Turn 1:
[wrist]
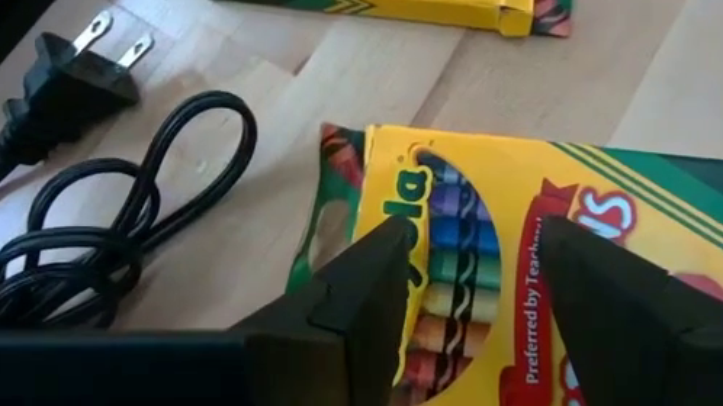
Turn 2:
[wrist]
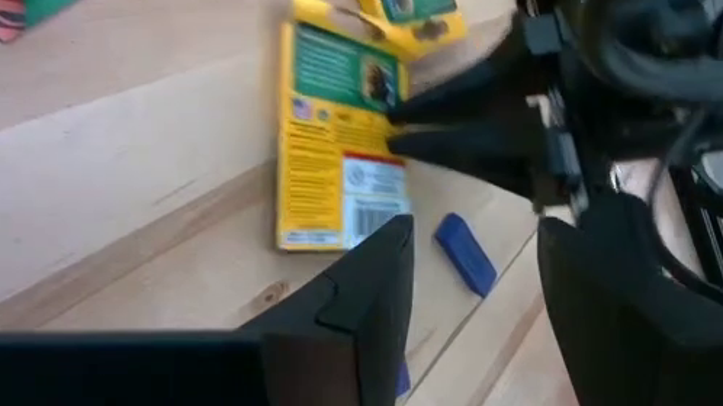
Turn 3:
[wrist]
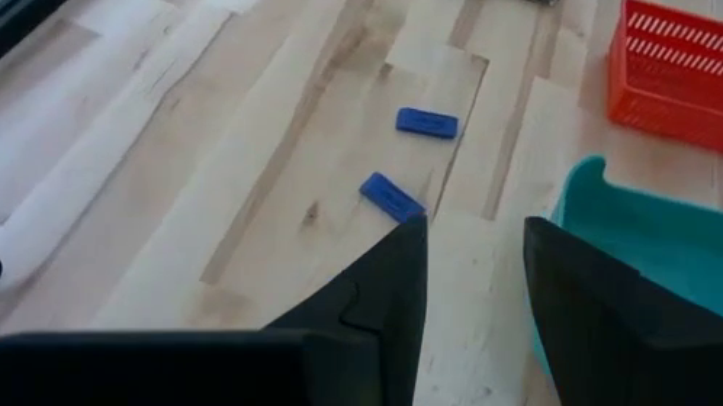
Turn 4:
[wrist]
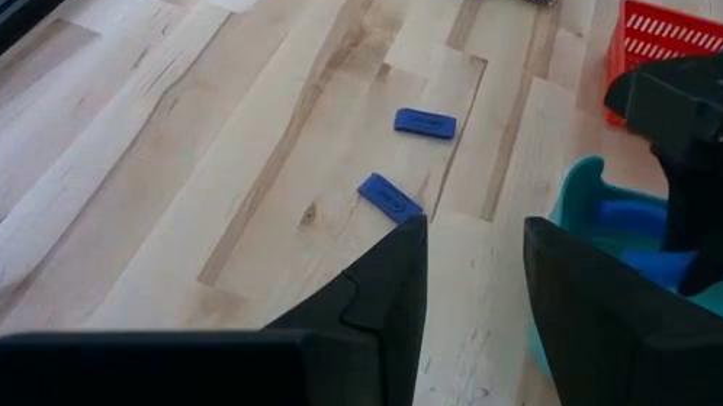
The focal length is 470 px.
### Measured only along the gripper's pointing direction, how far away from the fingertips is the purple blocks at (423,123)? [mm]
The purple blocks at (423,123) is 272 mm ahead.

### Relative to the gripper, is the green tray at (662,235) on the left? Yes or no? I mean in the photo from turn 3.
No

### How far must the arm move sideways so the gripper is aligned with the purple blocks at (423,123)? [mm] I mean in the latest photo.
Just about 20 mm to the left.

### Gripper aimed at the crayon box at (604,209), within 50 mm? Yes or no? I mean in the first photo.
Yes

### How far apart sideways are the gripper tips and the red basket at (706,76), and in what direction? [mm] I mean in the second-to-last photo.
About 256 mm to the right.

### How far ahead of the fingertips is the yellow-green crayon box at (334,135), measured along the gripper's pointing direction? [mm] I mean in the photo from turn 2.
That'd be 106 mm.

